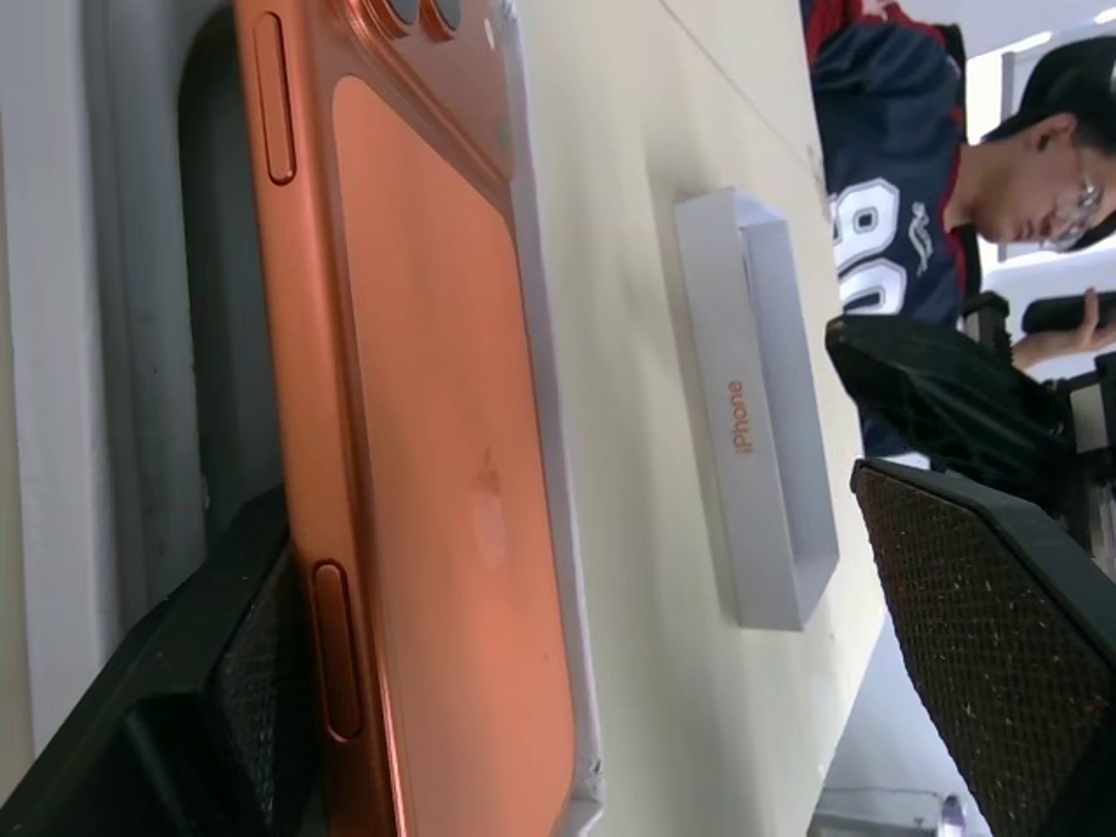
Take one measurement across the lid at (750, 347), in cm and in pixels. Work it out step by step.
Real span ~ 18.7 cm
Edge pixels: (725, 191), (796, 630)
Apparent span = sqrt((796 - 725)**2 + (630 - 191)**2) = 445 px
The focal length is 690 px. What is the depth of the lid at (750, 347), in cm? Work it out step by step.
Distance from the camera = focal length * real span / apparent span = 690 * 18.7 / 445 = 29.0 cm
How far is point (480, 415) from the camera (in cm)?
10.9
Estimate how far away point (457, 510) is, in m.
0.096
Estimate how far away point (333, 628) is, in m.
0.071
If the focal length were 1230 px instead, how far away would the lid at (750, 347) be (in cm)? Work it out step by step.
Distance from the camera = focal length * real span / apparent span = 1230 * 18.7 / 445 = 51.7 cm
